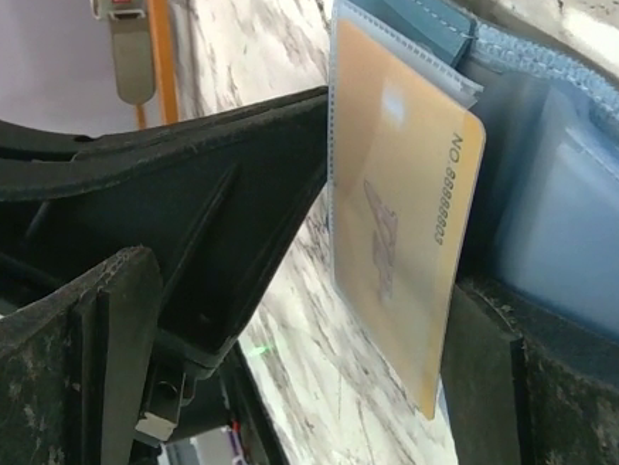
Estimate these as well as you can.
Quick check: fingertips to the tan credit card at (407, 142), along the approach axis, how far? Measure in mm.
6
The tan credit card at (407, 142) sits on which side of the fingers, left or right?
right
